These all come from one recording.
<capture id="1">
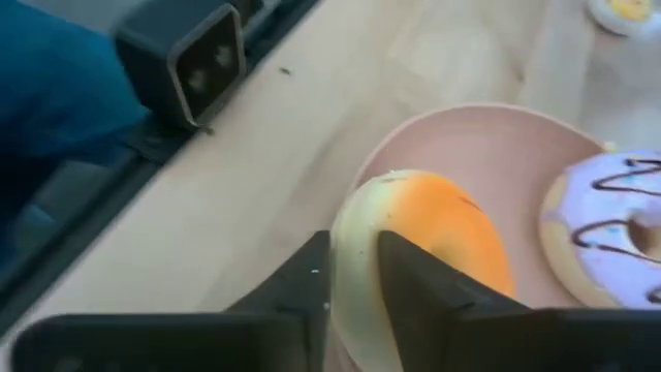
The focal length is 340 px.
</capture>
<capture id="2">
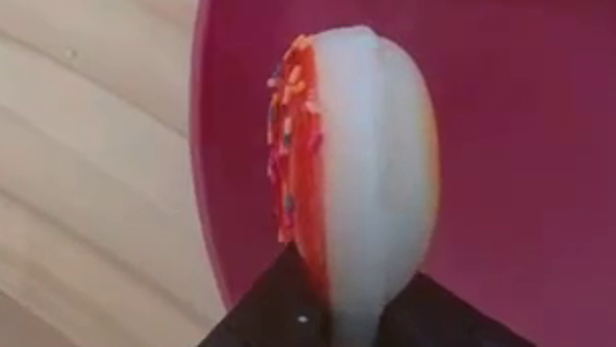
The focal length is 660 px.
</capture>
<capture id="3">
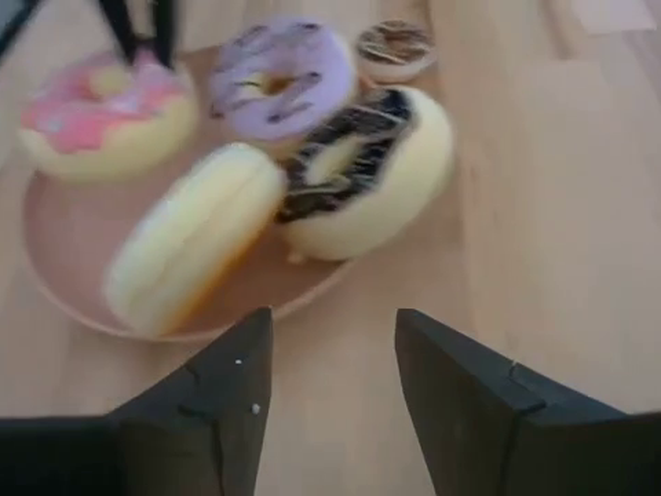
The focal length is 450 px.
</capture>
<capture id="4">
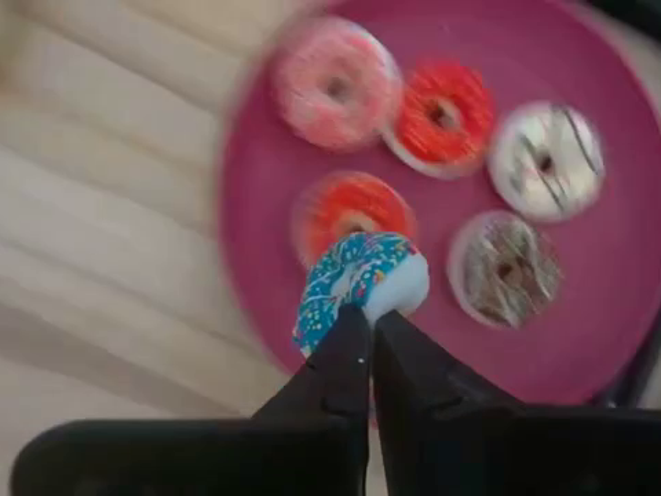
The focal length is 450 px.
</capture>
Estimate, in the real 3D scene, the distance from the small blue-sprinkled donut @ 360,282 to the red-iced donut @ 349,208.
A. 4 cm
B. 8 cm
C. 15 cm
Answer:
B
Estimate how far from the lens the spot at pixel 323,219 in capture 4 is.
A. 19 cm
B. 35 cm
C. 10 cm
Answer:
A
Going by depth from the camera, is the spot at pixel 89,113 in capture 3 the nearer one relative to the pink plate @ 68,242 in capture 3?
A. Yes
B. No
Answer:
A
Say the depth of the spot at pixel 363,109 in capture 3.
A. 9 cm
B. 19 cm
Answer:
B
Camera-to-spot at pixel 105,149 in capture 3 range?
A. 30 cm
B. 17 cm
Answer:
B
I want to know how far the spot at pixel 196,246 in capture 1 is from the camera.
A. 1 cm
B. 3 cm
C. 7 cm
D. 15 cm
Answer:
D
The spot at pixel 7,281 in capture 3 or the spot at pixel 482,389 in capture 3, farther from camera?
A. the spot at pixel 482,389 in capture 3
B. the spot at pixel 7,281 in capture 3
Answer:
B
